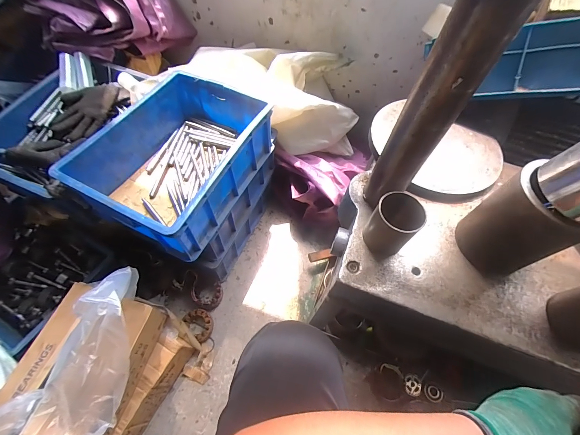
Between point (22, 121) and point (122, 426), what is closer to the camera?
point (122, 426)

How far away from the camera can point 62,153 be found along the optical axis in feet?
1.896

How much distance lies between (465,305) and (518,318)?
0.078 m

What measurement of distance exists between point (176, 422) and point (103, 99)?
83.2 cm

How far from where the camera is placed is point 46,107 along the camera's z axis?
69.0 centimetres

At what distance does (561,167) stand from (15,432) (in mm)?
856

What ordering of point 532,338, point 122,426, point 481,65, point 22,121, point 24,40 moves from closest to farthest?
point 481,65, point 532,338, point 122,426, point 22,121, point 24,40

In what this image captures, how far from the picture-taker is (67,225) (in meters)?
0.745

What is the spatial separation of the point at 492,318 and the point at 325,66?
2.538ft

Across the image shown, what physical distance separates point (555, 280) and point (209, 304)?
0.768m

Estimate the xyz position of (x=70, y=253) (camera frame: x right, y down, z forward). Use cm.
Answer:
(-61.7, 10.0, 76.8)

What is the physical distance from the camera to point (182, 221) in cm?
48.2

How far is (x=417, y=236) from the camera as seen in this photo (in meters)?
0.471

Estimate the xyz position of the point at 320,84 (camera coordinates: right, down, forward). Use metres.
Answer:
(0.104, -0.453, 0.933)

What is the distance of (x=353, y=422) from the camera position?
286 millimetres

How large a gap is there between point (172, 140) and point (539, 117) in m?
0.905

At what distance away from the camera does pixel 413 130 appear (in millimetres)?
354

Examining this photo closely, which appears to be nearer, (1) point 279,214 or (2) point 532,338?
(2) point 532,338

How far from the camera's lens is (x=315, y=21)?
83.6cm

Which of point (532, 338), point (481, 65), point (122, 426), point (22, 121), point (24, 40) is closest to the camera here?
point (481, 65)

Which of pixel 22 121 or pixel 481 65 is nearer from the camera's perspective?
pixel 481 65

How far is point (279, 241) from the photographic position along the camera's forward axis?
36.76 inches

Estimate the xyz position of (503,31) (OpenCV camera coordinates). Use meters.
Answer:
(0.196, -0.170, 0.250)
